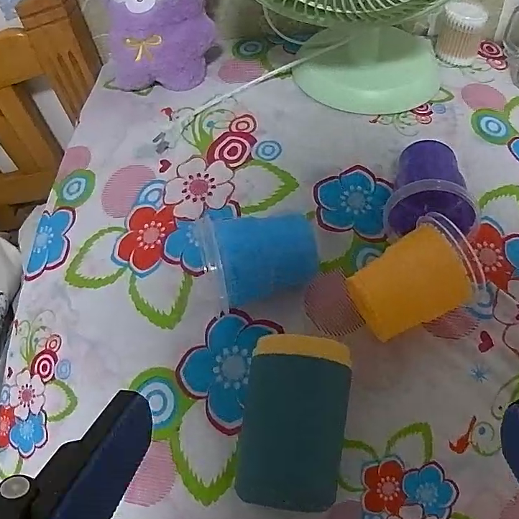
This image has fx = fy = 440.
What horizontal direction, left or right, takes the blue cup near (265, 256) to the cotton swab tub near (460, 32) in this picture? right
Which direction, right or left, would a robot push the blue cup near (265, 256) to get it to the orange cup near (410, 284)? right
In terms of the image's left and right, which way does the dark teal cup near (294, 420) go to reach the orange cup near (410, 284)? right
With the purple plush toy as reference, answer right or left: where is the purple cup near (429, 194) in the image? right
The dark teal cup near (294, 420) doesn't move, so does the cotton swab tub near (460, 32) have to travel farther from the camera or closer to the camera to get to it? closer
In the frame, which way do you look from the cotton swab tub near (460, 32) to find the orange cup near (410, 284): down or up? down
